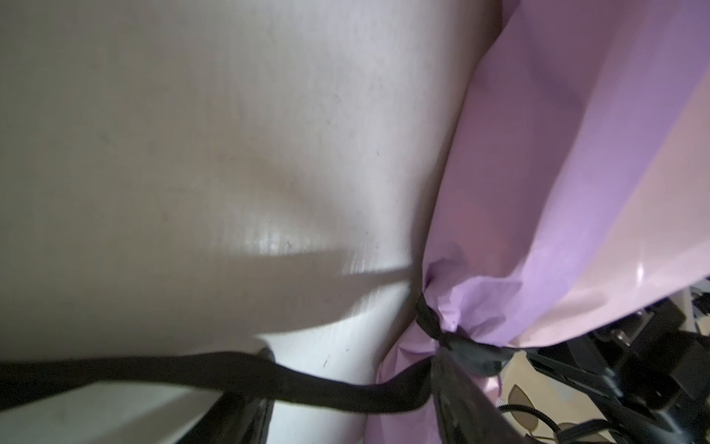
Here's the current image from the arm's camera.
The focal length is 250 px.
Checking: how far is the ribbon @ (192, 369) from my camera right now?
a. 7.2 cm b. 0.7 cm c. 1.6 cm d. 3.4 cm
a
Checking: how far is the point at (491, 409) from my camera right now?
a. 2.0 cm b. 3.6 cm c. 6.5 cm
c
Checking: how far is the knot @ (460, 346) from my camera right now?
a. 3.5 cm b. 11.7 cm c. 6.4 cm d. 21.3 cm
b
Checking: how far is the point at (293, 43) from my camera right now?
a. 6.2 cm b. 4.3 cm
a
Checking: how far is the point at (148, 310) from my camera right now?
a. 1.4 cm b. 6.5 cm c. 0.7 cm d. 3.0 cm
b
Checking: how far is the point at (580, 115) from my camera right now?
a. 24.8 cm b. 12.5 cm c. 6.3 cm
c
